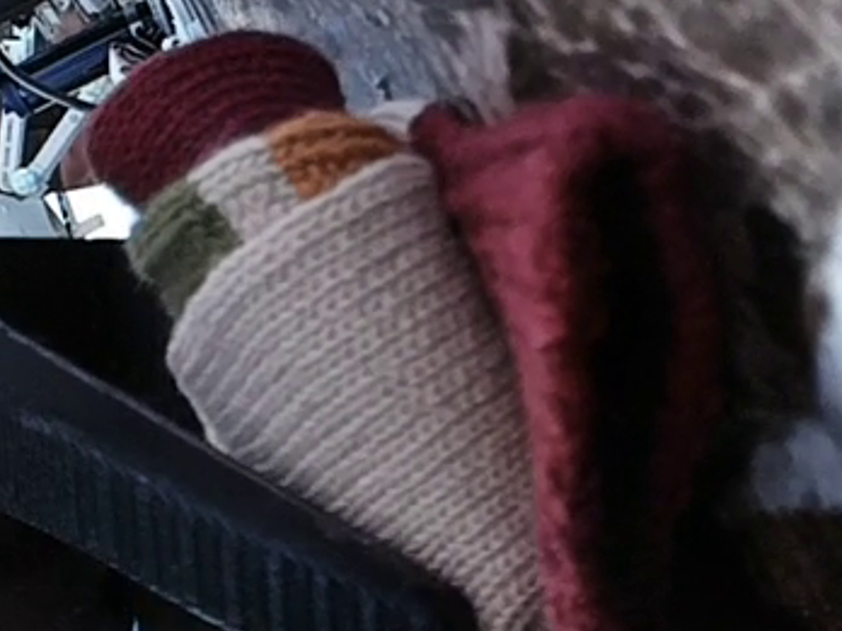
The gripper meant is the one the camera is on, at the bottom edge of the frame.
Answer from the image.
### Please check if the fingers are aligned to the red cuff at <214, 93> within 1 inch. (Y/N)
N.

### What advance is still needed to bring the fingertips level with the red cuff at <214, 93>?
It's 1.8 centimeters.

